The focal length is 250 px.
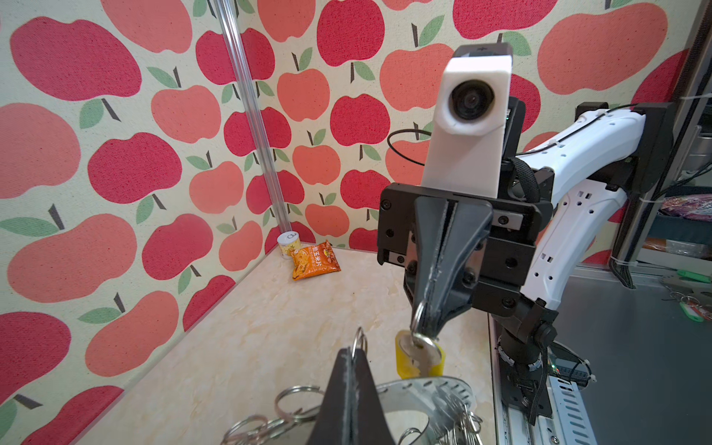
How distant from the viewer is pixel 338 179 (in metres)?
0.842

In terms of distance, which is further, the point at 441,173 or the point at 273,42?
the point at 273,42

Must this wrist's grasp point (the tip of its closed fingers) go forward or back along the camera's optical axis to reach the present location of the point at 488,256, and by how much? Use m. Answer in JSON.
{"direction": "forward", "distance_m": 0.071}

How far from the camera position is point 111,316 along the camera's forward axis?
541mm

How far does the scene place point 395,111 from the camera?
2.211 feet

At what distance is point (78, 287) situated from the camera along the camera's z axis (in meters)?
0.493

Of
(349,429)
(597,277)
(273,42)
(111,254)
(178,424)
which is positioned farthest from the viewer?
(273,42)

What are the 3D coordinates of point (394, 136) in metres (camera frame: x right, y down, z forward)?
(0.125, -0.215, 0.704)

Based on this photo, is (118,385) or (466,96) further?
(118,385)

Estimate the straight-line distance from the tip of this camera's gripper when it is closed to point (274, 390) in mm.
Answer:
506

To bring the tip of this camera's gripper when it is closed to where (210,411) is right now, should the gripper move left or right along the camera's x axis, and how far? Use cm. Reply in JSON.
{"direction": "left", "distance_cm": 26.7}

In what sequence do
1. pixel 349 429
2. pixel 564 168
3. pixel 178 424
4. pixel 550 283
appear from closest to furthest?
pixel 349 429
pixel 564 168
pixel 550 283
pixel 178 424

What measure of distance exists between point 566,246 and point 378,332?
388mm

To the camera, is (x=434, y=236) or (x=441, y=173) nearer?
(x=434, y=236)

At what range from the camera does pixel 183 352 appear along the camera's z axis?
0.600 meters

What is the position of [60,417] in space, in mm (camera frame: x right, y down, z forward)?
(-552, 357, 474)

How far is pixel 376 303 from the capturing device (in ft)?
2.121

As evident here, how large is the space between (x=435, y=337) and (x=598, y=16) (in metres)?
0.684

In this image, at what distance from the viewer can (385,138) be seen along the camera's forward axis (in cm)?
71.7

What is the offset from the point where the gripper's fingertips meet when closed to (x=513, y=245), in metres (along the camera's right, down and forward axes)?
(0.104, -0.034, 0.063)

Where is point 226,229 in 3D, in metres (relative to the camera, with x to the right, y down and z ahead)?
(-0.396, 0.035, 0.797)

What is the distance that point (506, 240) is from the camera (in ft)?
0.539

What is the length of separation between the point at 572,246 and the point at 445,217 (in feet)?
1.216

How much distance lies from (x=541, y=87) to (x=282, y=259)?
0.837 m

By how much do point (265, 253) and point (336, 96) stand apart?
0.583 m

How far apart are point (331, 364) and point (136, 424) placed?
1.257 ft

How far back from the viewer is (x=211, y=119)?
73.5cm
